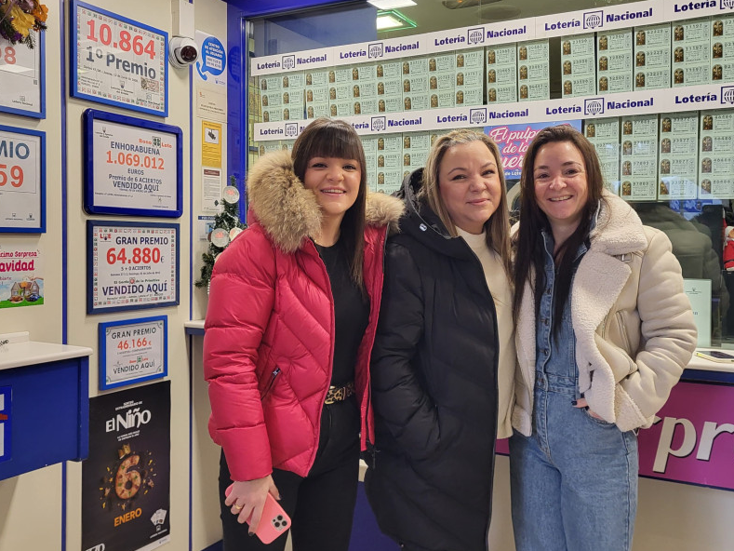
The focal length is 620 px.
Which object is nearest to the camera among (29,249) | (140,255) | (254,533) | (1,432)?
(254,533)

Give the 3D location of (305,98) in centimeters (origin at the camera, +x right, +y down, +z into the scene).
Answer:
(-35, -101, 349)

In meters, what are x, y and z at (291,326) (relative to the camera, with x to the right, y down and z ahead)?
(-0.20, 0.14, 1.66)

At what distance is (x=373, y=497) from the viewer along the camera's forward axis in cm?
187

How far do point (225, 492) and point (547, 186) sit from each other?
127 cm

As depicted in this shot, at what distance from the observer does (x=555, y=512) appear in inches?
72.8

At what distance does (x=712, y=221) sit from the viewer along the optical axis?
8.35 feet

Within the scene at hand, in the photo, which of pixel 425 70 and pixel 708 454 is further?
pixel 425 70

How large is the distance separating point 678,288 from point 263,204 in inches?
46.4

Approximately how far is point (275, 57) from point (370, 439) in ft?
8.22

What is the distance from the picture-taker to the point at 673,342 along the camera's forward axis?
1.69 meters

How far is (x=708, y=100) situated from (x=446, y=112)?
1153 millimetres

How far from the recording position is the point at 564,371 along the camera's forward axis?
1.78 m

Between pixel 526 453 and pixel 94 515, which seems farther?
pixel 94 515

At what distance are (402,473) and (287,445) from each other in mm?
366

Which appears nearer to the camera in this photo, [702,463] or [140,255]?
[702,463]

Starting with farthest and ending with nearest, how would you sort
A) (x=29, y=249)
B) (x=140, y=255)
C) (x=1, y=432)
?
(x=140, y=255), (x=29, y=249), (x=1, y=432)

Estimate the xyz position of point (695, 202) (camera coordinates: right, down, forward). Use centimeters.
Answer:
(138, -31, 259)

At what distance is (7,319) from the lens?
2.32 metres

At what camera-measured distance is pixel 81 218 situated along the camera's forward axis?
2.59 m

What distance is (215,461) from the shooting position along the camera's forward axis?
3.29 m

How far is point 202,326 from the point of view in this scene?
3.00 metres

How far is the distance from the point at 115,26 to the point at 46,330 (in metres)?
1.35
